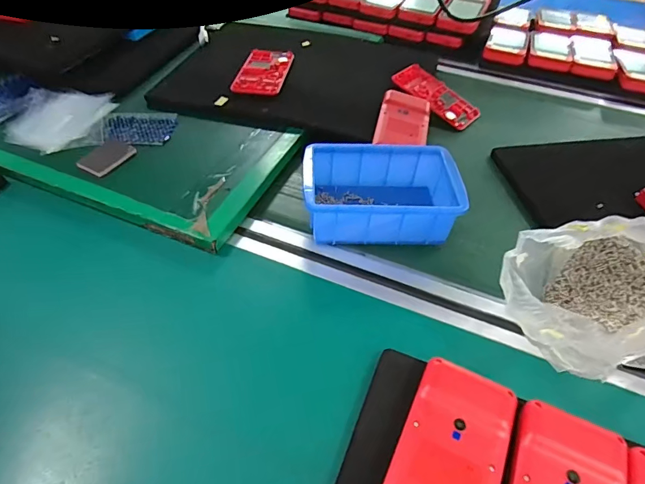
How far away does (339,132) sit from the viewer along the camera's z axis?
49.2 centimetres

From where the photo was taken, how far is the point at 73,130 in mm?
477

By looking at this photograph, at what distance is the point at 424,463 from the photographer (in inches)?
9.88

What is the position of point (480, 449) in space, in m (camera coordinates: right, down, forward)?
(0.098, 0.129, 0.258)

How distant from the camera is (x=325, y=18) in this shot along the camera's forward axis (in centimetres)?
75.5

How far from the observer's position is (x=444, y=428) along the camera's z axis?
0.264 metres

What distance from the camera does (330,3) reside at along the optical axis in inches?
29.07

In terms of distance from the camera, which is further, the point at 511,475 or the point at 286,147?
the point at 286,147

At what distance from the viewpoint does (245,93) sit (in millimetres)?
527

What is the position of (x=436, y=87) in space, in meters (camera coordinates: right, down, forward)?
(0.159, -0.216, 0.580)

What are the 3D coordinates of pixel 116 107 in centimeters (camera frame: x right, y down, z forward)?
(-25.8, -16.8, 52.0)

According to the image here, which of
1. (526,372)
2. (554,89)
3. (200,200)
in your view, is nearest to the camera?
(526,372)

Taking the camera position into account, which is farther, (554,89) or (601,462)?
(554,89)

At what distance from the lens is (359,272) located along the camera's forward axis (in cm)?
38.7

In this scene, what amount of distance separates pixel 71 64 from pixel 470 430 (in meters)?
0.629

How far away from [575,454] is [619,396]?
0.087m

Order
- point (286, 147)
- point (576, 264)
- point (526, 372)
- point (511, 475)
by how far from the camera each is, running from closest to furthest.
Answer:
1. point (511, 475)
2. point (526, 372)
3. point (576, 264)
4. point (286, 147)

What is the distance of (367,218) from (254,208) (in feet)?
0.416

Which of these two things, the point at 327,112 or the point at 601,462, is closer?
the point at 601,462

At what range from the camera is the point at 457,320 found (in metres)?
0.352

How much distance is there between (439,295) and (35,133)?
0.477 m

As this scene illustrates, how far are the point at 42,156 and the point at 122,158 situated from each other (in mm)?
81

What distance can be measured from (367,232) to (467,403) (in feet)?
0.559
